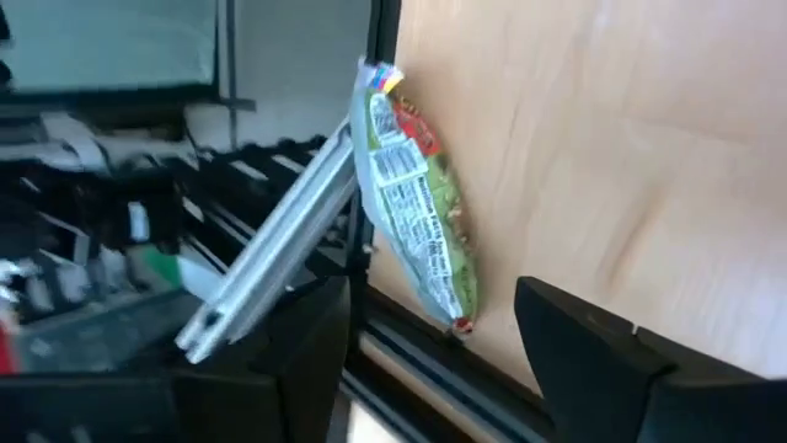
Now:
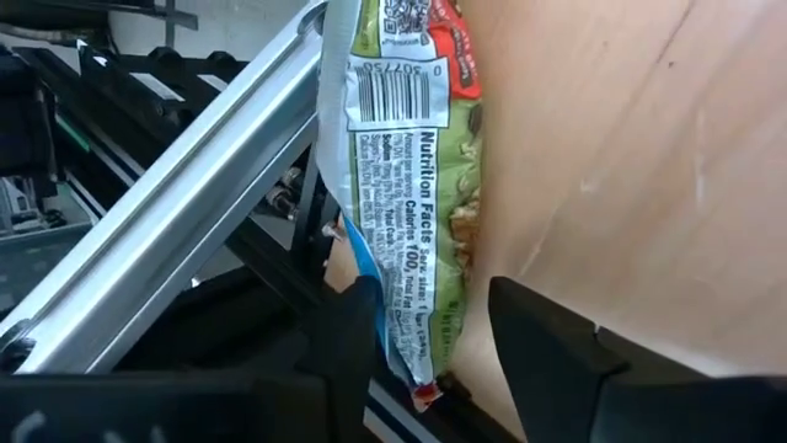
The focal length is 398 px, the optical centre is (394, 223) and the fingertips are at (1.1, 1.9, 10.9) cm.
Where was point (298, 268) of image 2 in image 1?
[351, 276]
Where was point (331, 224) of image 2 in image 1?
[368, 245]
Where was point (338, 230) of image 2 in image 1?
[373, 248]
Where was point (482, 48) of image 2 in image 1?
[437, 125]
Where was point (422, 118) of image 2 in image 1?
[414, 171]
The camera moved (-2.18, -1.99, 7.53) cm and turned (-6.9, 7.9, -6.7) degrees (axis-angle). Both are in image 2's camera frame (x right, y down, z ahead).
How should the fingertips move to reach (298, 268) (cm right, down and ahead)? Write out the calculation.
In image 1: (351, 276)
Lens distortion: small
Corrected for the turn = (351, 276) rotated by (6.9, -7.9, 6.7) degrees = (292, 220)
Disparity in y = 220 - 268 = -48 px
Pixels from centre = 220 - 223 = -3 px
Depth = (focal length · move down - pixels from centre · move ahead) / disparity = (398 · (-1.99) - (-3) · 7.53) / (-48) = (-792.02 - (-22.59)) / (-48) = -769.43 / (-48) = 16.0 cm
Right of the camera = (x - centre x) · depth / focal length = (298 - 394) · 16.0 / 398 = -3.9 cm
Down from the camera = (y - centre y) · depth / focal length = (268 - 223) · 16.0 / 398 = 1.8 cm
Offset = (right, down, depth) - fingertips = (-3.9, 1.8, 16.0) - (1.1, 1.9, 10.9) = (-5.0, -0.1, 5.1) cm
Between the fingers? no
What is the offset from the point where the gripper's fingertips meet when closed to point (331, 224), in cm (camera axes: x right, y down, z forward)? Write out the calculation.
In image 1: (368, 245)
Lens distortion: small
Corrected for the turn = (368, 245) rotated by (6.9, -7.9, 6.7) degrees = (312, 190)
Disparity in y = 190 - 224 = -34 px
Pixels from centre = 190 - 223 = -33 px
Depth = (focal length · move down - pixels from centre · move ahead) / disparity = (398 · (-1.99) - (-33) · 7.53) / (-34) = (-792.02 - (-248.49)) / (-34) = -543.53 / (-34) = 16.0 cm
Right of the camera = (x - centre x) · depth / focal length = (331 - 394) · 16.0 / 398 = -2.5 cm
Down from the camera = (y - centre y) · depth / focal length = (224 - 223) · 16.0 / 398 = 0.0 cm
Offset = (right, down, depth) - fingertips = (-2.5, 0.0, 16.0) - (1.1, 1.9, 10.9) = (-3.6, -1.9, 5.1) cm
Between the fingers? no
